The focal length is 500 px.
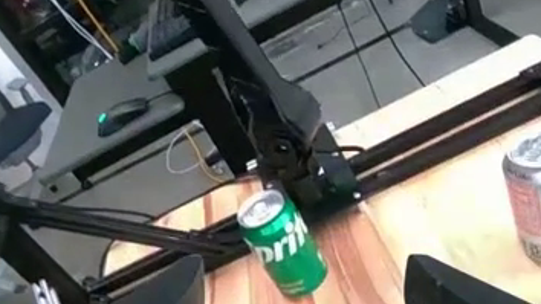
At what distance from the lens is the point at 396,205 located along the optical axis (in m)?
0.619

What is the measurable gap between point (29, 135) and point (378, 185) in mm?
2851

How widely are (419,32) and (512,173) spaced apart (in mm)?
2507

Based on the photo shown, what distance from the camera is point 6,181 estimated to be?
10.217 feet

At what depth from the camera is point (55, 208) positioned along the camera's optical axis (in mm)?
612

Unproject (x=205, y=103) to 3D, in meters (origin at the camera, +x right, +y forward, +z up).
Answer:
(-0.136, 1.053, 0.101)

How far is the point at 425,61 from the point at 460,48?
6.88 inches

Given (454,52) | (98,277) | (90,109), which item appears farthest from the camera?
(454,52)

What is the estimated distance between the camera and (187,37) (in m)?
1.037

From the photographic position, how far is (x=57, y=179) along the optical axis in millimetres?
1066

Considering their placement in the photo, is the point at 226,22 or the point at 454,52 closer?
the point at 226,22

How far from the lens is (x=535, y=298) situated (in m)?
0.445

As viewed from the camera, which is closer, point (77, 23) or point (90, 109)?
point (90, 109)

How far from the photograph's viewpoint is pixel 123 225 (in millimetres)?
635

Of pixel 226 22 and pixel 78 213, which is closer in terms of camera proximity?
pixel 226 22

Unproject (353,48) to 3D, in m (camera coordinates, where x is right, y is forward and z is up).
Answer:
(0.496, 3.022, 0.614)

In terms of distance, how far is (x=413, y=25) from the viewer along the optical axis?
284.2cm

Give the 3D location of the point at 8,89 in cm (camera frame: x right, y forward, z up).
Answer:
(-173.0, 327.7, 41.0)

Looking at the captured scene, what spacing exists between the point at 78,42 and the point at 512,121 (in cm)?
349.5

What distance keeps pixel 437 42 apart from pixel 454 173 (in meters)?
2.190

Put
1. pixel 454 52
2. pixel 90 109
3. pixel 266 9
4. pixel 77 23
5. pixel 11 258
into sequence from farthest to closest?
pixel 77 23
pixel 454 52
pixel 90 109
pixel 266 9
pixel 11 258

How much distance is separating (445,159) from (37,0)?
3478mm

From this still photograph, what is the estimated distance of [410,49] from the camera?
106.47 inches
